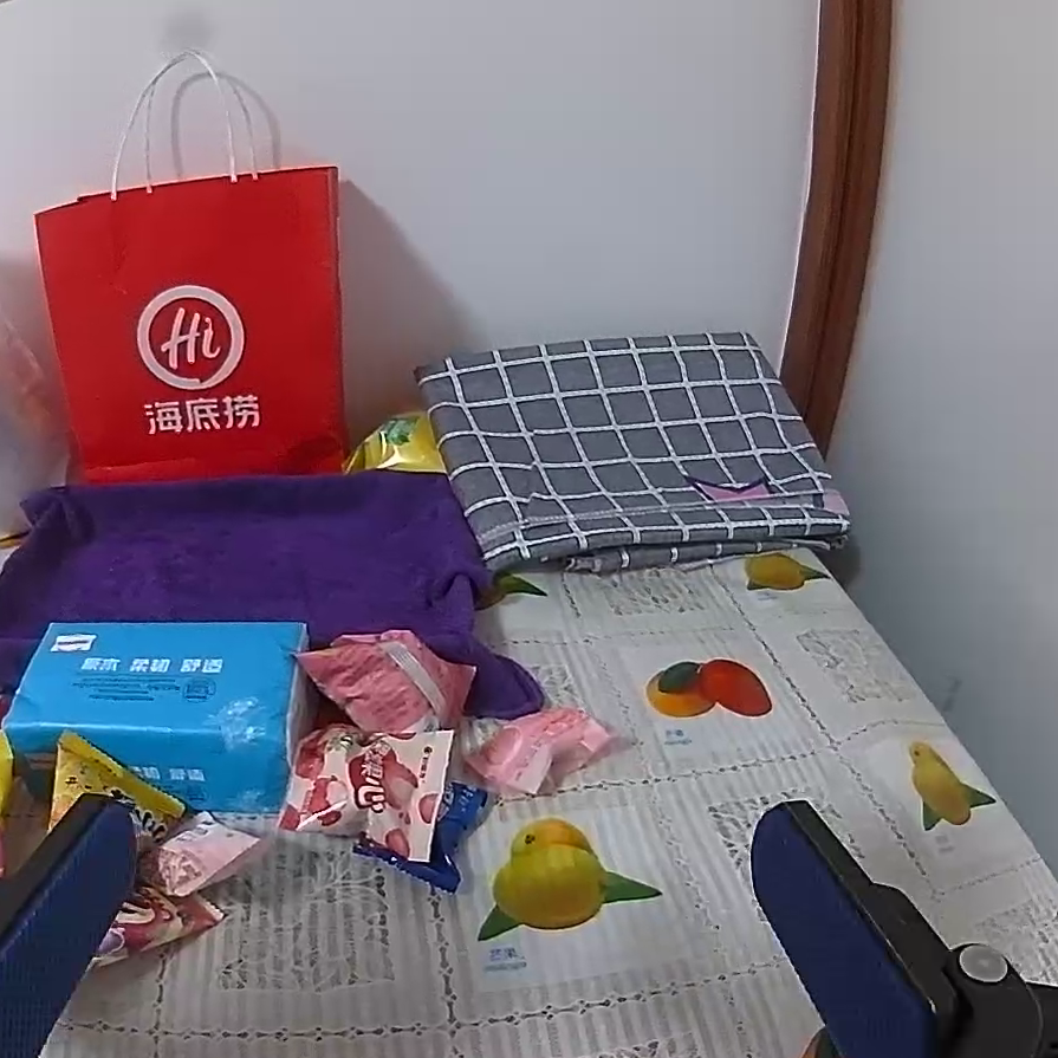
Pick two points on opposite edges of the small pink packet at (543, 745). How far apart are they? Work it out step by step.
True span ≈ 6.2 cm
Edge pixels: (488, 785), (587, 715)
Span in the image = √((587 − 488)² + (785 − 715)²) = 121 px
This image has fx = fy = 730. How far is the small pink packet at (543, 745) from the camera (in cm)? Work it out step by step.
Depth = focal length × true span ÷ span in the image = 730 × 6.2 ÷ 121 = 37.4 cm
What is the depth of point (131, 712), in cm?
32.4
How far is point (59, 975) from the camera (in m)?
0.077
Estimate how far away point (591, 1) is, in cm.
45.9
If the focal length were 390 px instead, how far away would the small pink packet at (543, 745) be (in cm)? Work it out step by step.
Depth = focal length × true span ÷ span in the image = 390 × 6.2 ÷ 121 = 20.0 cm
